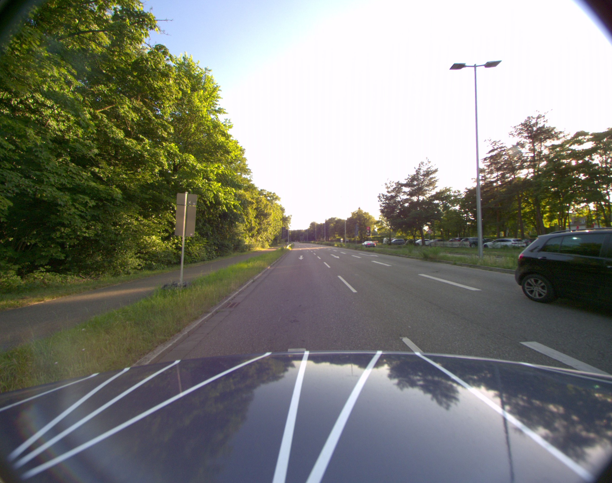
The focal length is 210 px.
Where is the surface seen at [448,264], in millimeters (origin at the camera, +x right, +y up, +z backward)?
(7817, -1107, -11884)

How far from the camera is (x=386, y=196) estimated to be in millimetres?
38187

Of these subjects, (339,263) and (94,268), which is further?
(339,263)

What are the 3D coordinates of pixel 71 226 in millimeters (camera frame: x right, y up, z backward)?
(-7902, 585, -7193)

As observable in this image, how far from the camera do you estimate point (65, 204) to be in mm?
6871

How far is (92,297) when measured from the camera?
6.33 metres

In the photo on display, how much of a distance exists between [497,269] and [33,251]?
17.4 meters

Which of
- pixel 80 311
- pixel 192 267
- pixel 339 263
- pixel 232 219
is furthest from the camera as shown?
pixel 232 219

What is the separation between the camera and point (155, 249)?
35.9 feet

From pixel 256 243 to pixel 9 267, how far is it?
3027 cm

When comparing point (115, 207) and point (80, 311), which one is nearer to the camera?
point (80, 311)

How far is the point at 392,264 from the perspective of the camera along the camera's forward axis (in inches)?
529

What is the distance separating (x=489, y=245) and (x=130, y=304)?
127 ft

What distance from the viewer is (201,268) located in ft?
41.4

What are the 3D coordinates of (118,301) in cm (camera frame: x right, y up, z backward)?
(-522, -160, -595)

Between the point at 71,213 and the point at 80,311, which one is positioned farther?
the point at 71,213

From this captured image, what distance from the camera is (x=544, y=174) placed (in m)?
30.9

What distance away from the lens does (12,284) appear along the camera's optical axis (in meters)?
6.00

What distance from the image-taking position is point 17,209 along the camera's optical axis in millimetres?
6915

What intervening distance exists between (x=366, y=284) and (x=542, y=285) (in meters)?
4.43

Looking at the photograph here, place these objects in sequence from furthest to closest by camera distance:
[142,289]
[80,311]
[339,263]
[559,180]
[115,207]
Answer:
[559,180] → [339,263] → [115,207] → [142,289] → [80,311]

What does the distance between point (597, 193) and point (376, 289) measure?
42.1m

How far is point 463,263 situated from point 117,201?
1598 cm
